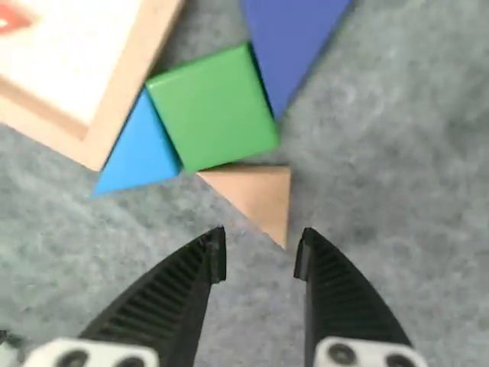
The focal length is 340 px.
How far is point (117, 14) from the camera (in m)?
0.108
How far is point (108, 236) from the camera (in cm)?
15.1
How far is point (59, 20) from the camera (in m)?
0.110
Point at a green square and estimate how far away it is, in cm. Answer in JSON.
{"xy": [209, 101], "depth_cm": 11.3}
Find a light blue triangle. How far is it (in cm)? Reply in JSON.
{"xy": [143, 158], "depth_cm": 12.4}
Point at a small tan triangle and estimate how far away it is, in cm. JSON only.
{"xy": [257, 189], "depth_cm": 12.9}
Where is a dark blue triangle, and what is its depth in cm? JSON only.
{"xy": [291, 30], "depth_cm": 10.1}
